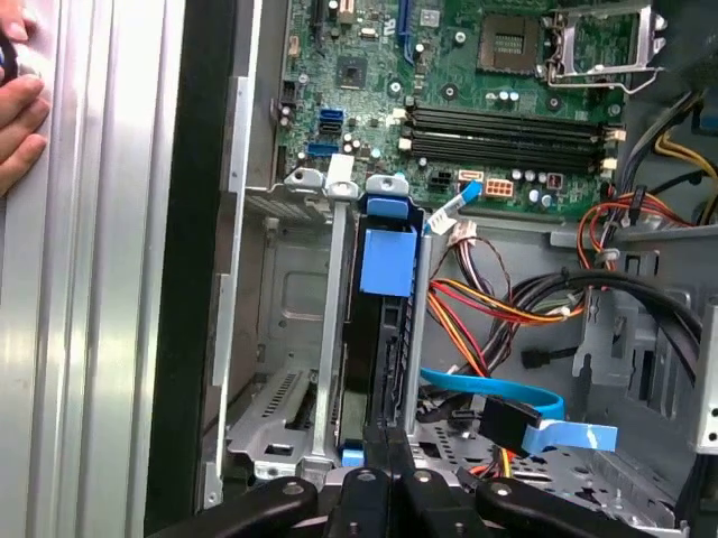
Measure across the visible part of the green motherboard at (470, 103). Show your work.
True span ~ 24.0 cm
Opposite edges: (283, 92), (622, 113)
Apparent span = sqrt((622 - 283)**2 + (113 - 92)**2) = 340 px
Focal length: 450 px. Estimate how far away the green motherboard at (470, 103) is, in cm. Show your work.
Distance = focal length * true span / apparent span = 450 * 24.0 / 340 = 31.8 cm
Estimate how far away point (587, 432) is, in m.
0.138
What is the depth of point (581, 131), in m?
0.310
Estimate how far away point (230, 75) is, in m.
0.165
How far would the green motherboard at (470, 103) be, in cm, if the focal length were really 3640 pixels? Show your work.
Distance = focal length * true span / apparent span = 3640 * 24.0 / 340 = 256.9 cm
